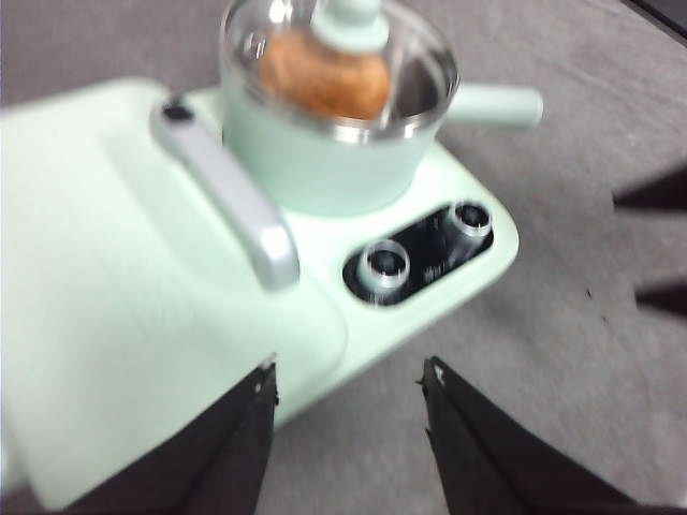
Operator: I'm trying to tell which is farther from the camera, the potatoes @ (x=323, y=75) or point (x=568, y=189).
Robot: point (x=568, y=189)
Operator: delta depth point (x=88, y=130) vs point (x=129, y=334)?
Robot: 6.6cm
Operator: Does point (x=607, y=69) appear deeper in the image than point (x=319, y=424)?
Robot: yes
Operator: distance camera point (x=474, y=399)
Robot: 9.7cm
Operator: Calculate the distance from point (x=371, y=140) to the potatoes @ (x=323, y=75).
Robot: 6.9cm
Operator: What's the camera's distance to point (x=371, y=140)?
Robot: 29.4cm
